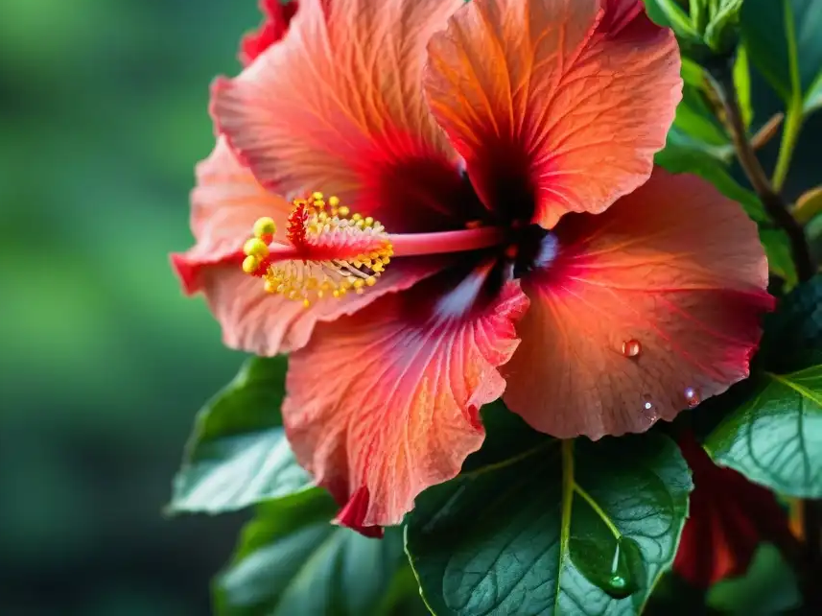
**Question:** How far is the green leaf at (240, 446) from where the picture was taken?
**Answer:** That's 31.7 cm.

